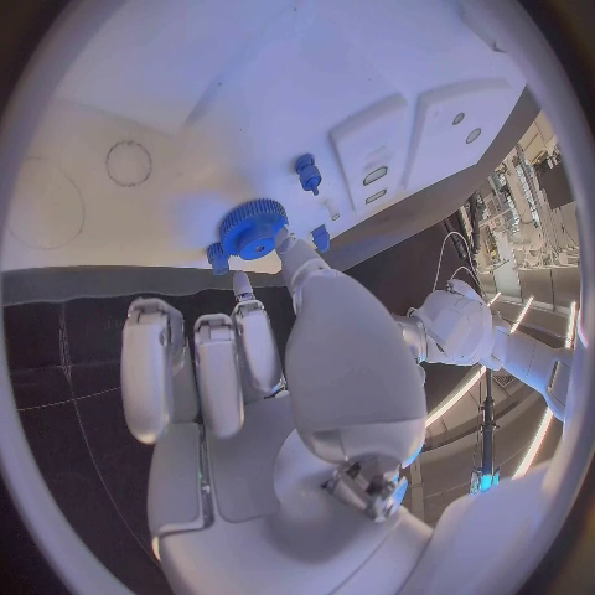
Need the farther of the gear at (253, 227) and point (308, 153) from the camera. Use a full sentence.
Out of the gear at (253, 227) and point (308, 153), the one further from the camera is the gear at (253, 227).
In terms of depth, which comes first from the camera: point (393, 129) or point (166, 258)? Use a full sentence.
Of the two, point (393, 129) and point (166, 258), the one nearest the camera is point (393, 129).
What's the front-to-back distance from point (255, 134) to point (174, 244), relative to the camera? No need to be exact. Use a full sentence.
Point (174, 244) is farther from the camera than point (255, 134) by 48 millimetres.
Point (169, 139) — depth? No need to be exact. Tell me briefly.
Point (169, 139) has a depth from the camera of 49 millimetres.
